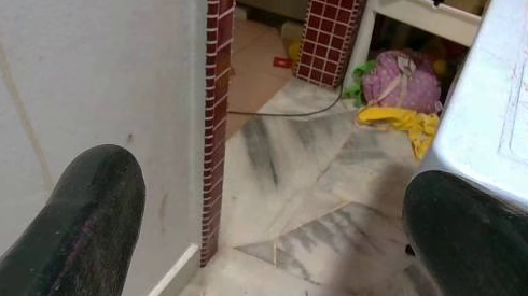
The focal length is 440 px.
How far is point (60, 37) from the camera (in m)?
0.42
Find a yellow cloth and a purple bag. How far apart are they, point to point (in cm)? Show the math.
Yellow cloth: at (421, 126), depth ≈ 145.1 cm
Purple bag: at (402, 81), depth ≈ 145.2 cm
Offset in the image plane ≈ 16.4 cm
Depth offset = 145.2 - 145.1 = 0.1 cm
Distance = sqrt(offset in the image plane^2 + depth offset^2) = sqrt(16.4^2 + 0.1^2) = 16.4 cm
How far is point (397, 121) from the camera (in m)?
1.45
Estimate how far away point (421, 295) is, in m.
1.00
